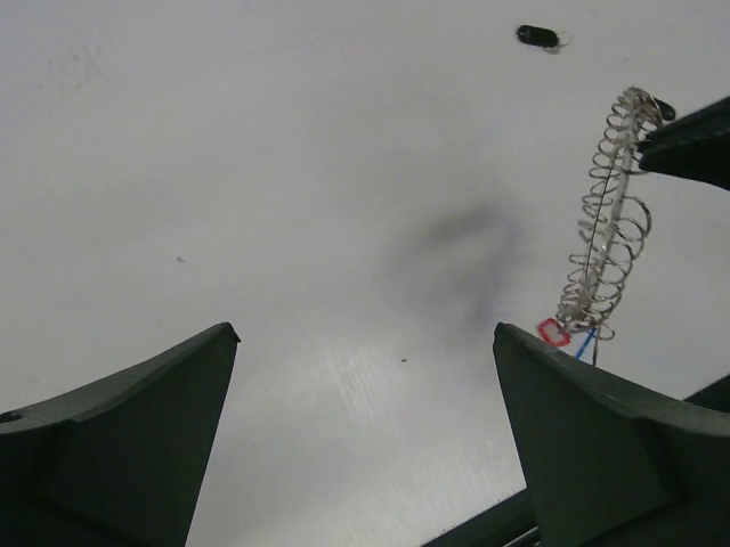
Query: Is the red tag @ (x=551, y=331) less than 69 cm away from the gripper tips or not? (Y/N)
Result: Y
